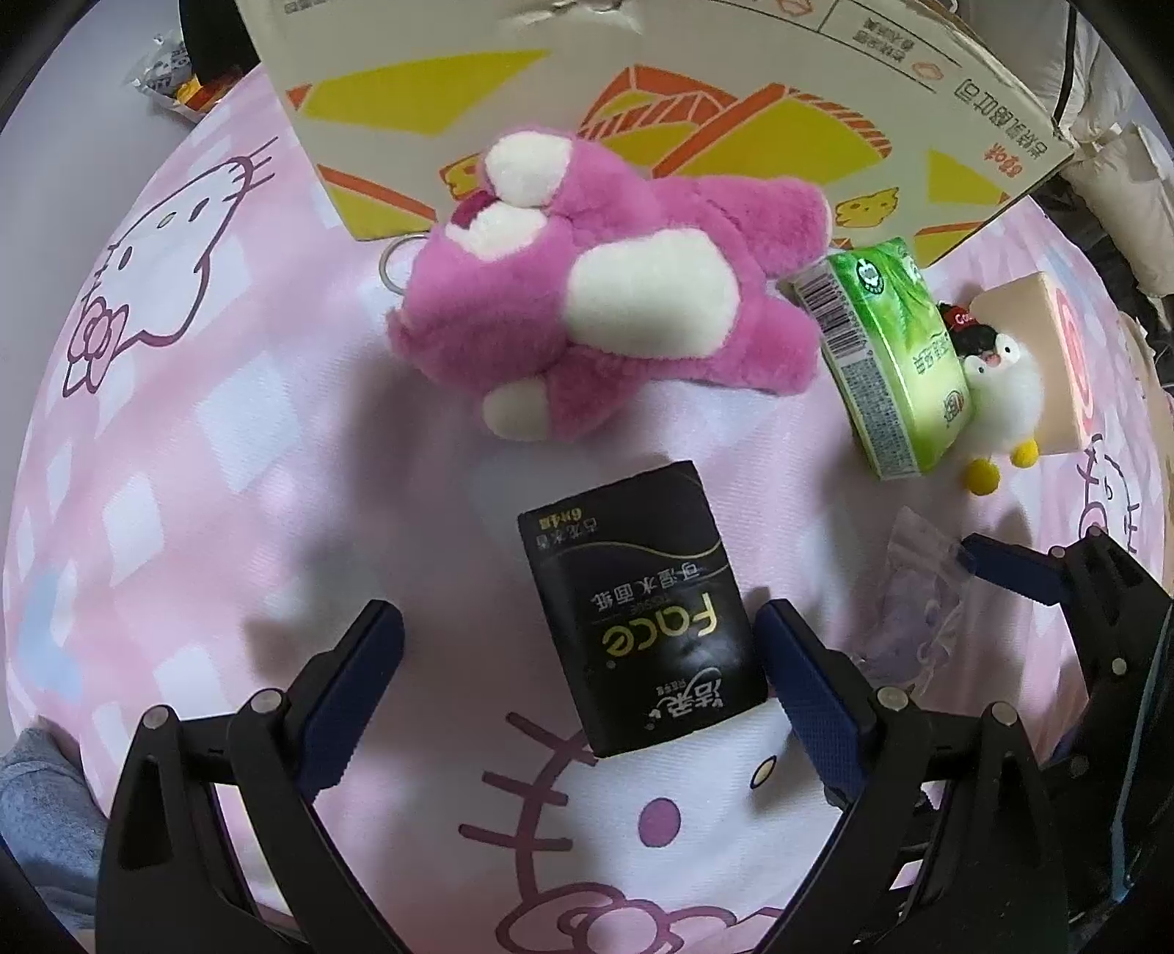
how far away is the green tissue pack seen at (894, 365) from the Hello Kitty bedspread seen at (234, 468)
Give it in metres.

About 0.205 metres, straight-line.

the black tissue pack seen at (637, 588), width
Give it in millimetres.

It's about 44 millimetres across.

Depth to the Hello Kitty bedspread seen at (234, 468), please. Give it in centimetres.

11.3 centimetres, roughly.

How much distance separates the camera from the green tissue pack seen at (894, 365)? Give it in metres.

Approximately 0.108 metres.

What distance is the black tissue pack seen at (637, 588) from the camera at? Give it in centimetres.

Looks like 9.9 centimetres.

